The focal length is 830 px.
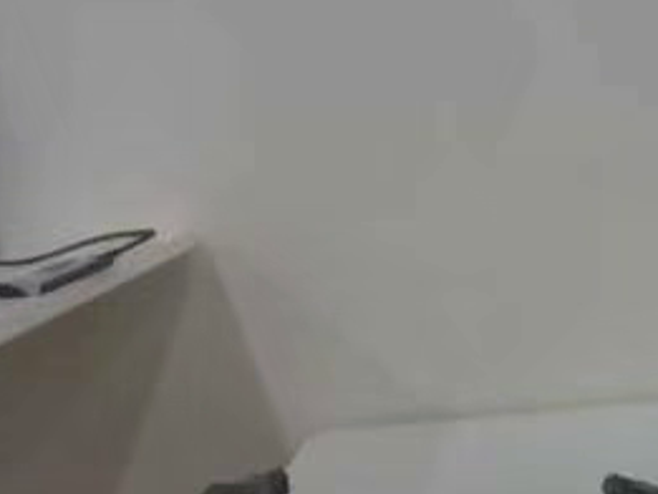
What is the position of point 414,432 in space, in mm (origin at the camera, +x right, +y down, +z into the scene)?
(76, 164, 725)

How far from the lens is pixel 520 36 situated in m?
0.681

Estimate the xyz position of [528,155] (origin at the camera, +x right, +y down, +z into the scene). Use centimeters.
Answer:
(16.9, -7.8, 69.4)

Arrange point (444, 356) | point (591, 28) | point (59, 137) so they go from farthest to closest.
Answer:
point (59, 137), point (444, 356), point (591, 28)

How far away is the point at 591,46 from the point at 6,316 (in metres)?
0.481

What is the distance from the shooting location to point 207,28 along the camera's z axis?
2.471 feet

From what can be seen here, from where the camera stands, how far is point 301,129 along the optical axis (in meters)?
0.745

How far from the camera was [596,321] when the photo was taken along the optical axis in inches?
27.56

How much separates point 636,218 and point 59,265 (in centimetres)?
46.8

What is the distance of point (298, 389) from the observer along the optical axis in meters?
0.787

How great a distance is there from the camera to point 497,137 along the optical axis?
0.699 meters

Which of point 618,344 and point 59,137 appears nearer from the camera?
point 618,344

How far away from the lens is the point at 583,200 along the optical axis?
68.7cm

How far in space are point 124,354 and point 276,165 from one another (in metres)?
0.244

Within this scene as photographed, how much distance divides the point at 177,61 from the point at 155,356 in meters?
0.278

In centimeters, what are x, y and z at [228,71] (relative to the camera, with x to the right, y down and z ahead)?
(-8.7, -15.4, 75.5)

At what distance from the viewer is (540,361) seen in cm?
71.8

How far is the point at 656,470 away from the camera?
0.572m

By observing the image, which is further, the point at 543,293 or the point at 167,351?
the point at 167,351

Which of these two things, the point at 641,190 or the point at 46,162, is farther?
the point at 46,162

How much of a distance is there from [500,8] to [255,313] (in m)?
0.348

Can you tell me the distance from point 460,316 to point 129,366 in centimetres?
32.9

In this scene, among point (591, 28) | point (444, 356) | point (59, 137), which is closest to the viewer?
point (591, 28)
